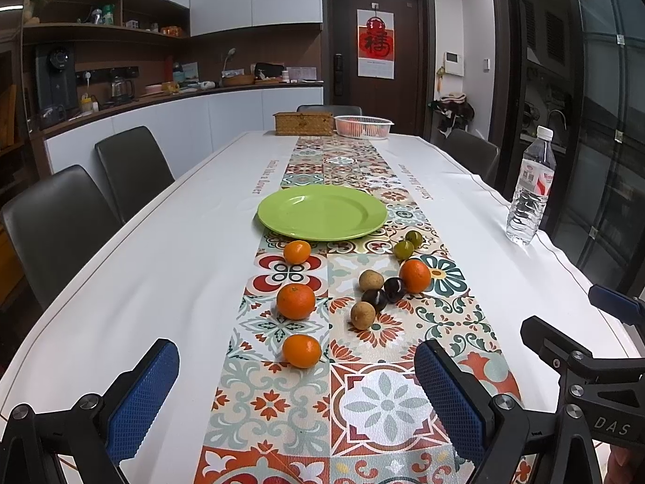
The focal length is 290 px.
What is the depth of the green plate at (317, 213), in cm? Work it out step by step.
True size ≈ 21.8 cm
Edge pixels: (257, 213), (386, 213)
Size in the image = 386 - 257 = 129 px
Depth = focal length * true size / size in the image = 290 * 21.8 / 129 = 49.0 cm
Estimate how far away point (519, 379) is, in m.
0.21
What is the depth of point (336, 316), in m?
0.30
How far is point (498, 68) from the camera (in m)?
1.32
